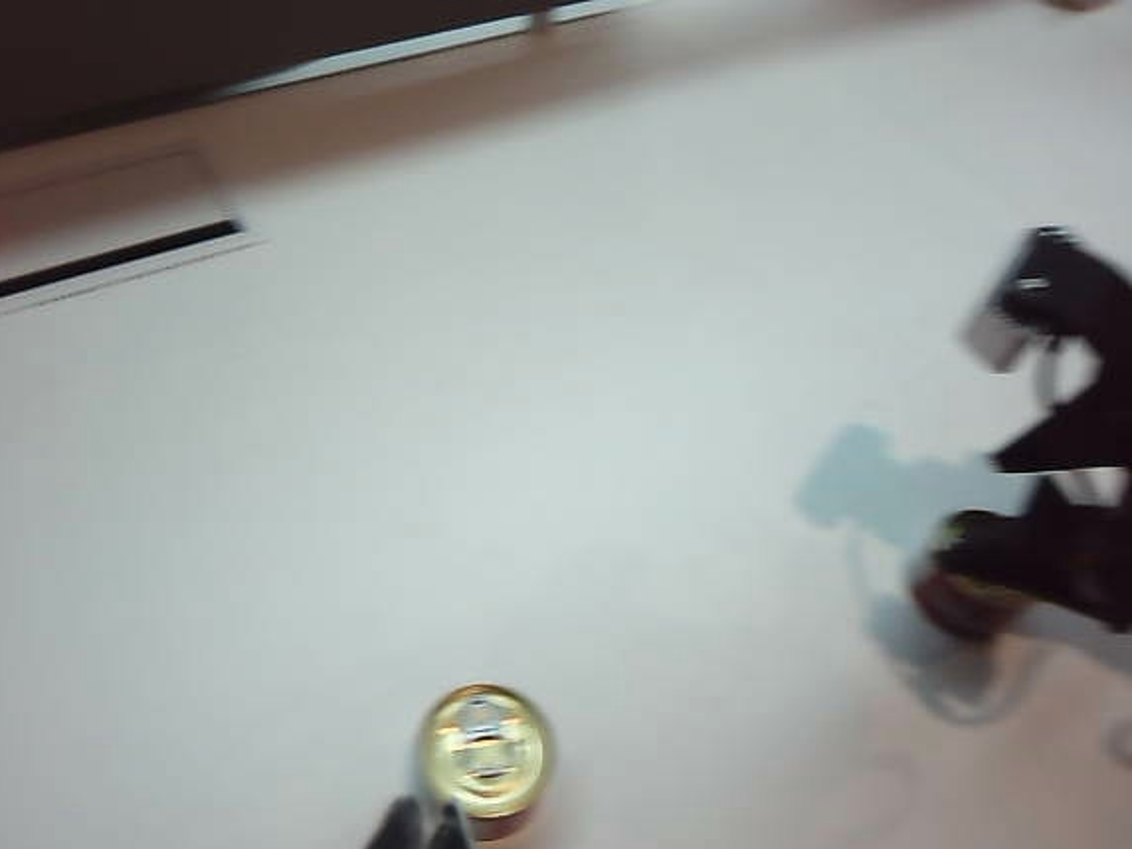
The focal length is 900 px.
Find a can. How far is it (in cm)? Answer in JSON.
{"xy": [487, 751], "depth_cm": 32.7}
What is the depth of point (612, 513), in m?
0.480
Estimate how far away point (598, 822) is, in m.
0.386
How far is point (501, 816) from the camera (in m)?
0.319
